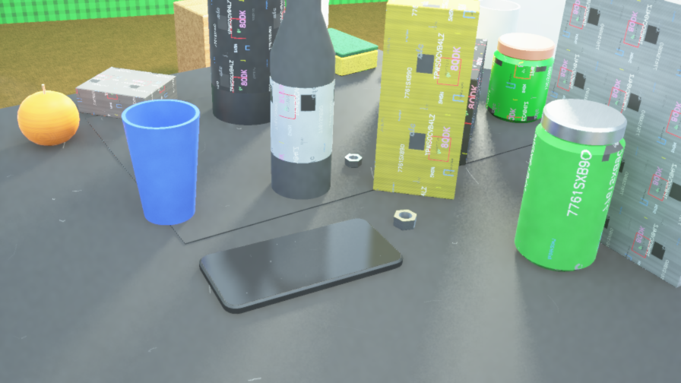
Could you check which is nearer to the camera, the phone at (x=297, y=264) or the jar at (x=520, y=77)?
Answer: the phone
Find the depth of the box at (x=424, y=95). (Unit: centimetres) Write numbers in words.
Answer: sixty-five centimetres
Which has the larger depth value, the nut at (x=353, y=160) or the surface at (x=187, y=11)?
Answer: the surface at (x=187, y=11)
